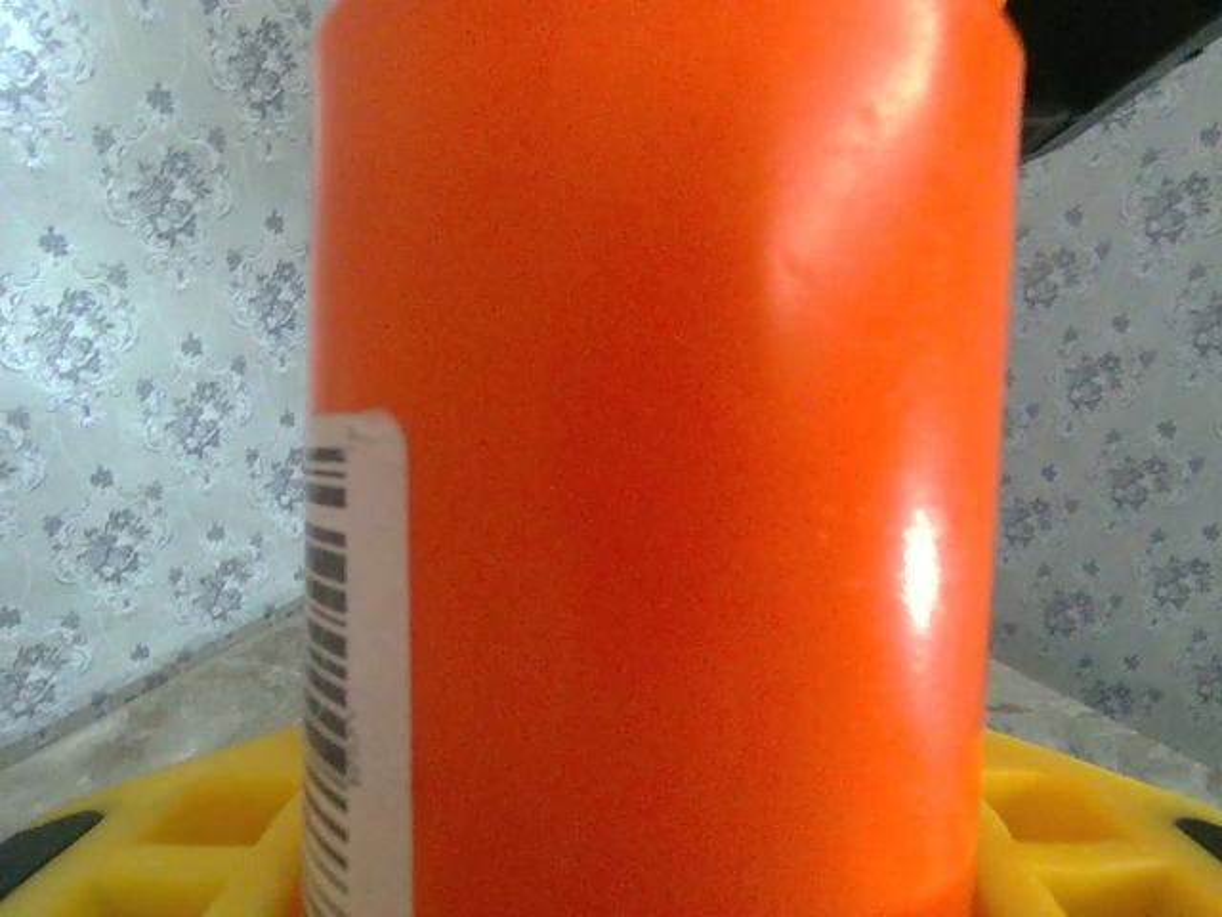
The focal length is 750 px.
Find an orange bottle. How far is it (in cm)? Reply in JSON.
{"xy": [663, 258], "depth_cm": 4.2}
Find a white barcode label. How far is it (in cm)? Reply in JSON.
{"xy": [358, 663], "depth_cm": 4.9}
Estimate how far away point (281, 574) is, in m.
0.55
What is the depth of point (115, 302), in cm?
38.6
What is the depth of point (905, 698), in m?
0.05
